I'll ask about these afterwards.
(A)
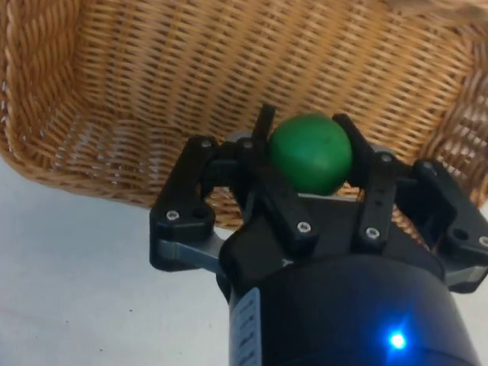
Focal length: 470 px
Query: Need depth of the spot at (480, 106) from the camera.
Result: 300 mm.
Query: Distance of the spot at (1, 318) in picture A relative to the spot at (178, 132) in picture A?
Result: 310 mm.
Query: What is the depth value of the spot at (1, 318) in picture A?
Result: 484 mm.
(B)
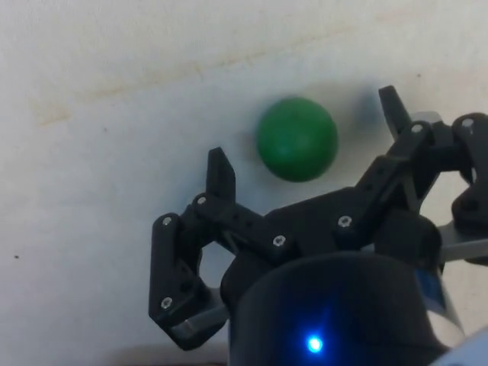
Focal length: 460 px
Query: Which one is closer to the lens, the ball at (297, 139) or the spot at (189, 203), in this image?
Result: The ball at (297, 139).
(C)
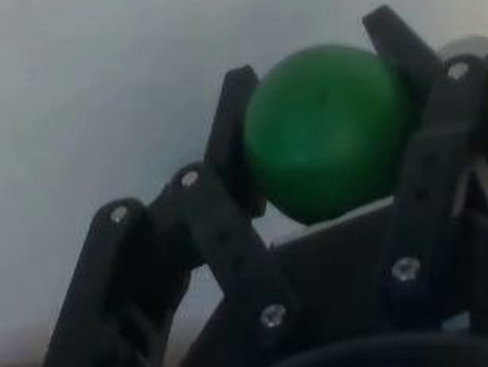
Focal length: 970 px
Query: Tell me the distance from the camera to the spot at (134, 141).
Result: 358 mm.
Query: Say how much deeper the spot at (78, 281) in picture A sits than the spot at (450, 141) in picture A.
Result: 128 mm.
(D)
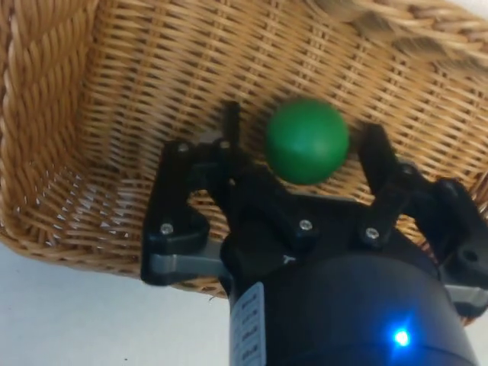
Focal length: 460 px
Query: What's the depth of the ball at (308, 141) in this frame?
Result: 225 mm.
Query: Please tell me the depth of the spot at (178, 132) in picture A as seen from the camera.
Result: 326 mm.
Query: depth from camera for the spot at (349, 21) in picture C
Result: 327 mm.
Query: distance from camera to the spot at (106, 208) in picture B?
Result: 287 mm.
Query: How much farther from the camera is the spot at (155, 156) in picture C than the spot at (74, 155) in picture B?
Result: 95 mm.
